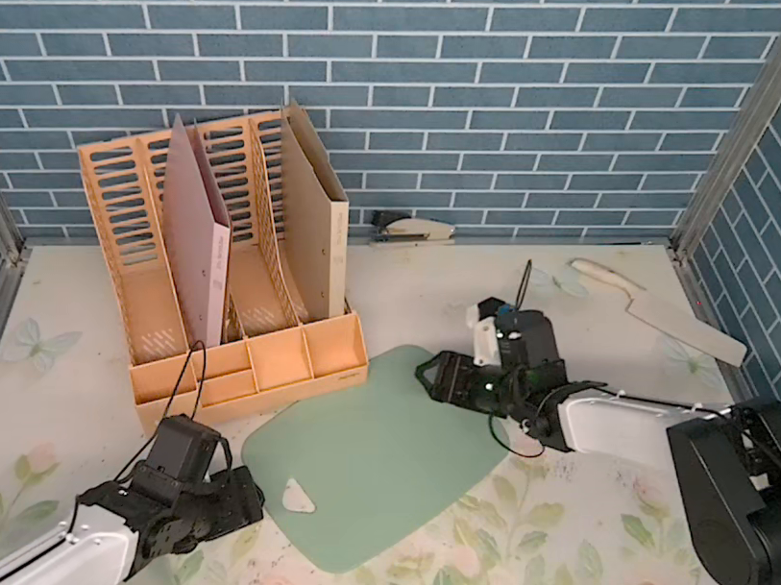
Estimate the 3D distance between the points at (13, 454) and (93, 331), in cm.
22.3
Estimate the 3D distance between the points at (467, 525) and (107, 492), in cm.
48.0
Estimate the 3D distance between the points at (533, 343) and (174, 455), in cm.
40.2
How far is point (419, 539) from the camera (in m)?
0.90
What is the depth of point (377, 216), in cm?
121.8
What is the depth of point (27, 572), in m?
0.51
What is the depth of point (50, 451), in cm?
97.7
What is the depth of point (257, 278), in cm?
119.0
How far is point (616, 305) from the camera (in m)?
1.16
